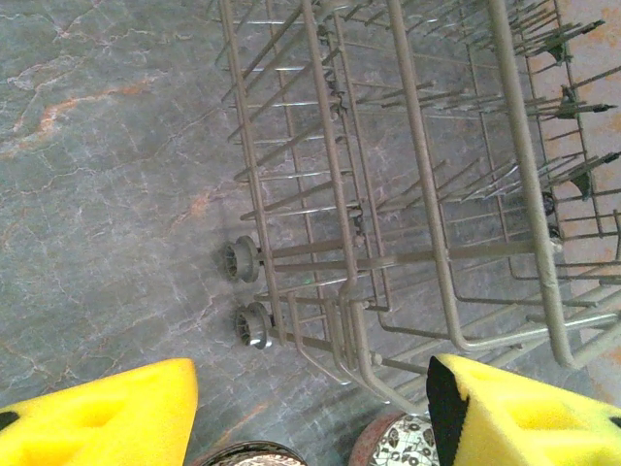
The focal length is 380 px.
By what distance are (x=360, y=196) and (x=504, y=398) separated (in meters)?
0.327

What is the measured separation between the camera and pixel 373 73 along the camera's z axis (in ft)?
1.382

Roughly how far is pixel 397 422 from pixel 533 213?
30.1 centimetres

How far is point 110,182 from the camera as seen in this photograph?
0.884 feet

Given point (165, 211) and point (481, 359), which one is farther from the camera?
point (481, 359)

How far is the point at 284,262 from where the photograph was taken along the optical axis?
33.3cm

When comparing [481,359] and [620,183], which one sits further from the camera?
[620,183]

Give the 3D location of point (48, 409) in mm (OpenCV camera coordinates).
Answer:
(-46, 31, 67)

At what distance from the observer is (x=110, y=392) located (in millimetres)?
73

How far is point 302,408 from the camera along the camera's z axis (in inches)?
12.74

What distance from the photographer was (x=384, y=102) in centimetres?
42.6

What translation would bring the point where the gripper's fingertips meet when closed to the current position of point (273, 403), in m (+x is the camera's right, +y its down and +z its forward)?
(-0.028, 0.104, 0.218)

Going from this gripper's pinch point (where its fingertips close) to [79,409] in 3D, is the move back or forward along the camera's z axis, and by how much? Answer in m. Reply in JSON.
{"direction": "back", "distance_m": 0.022}

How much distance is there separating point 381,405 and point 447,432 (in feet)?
1.039

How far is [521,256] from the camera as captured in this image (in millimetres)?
527

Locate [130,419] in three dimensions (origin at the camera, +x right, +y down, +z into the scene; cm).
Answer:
(-3.0, 3.1, 6.4)

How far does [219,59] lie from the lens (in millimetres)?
324

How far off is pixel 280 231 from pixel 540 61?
0.552 meters

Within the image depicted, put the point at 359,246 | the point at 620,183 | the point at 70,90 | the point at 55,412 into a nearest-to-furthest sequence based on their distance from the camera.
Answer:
the point at 55,412 < the point at 70,90 < the point at 359,246 < the point at 620,183

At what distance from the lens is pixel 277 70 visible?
1.154ft

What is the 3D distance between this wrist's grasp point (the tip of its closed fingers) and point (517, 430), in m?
0.047

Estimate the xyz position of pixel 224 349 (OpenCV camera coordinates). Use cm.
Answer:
(-6.3, 9.0, 29.6)

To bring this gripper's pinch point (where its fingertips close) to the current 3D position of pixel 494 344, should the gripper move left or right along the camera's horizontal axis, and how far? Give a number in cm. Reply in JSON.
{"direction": "right", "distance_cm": 7.0}

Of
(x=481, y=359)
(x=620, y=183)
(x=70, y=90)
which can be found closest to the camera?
(x=70, y=90)

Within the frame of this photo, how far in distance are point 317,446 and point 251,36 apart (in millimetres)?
368

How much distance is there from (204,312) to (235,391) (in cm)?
6.7
